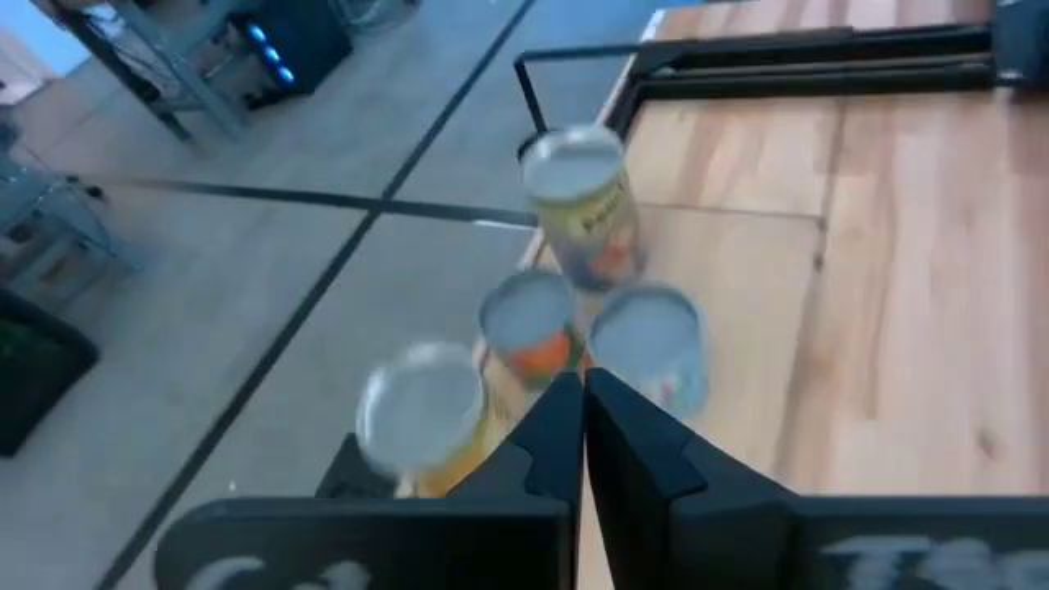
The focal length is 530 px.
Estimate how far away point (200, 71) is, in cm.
287.4
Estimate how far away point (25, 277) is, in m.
2.389
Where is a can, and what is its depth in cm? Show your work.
Location: (574, 172)
Edges: (565, 127), (601, 291)
Size in the image = √((601 − 565)² + (291 − 127)²) = 168 px
Actual size ≈ 11.0 cm
Depth = focal length × actual size ÷ size in the image = 530 × 11.0 ÷ 168 = 34.7 cm
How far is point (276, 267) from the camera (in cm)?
202.7
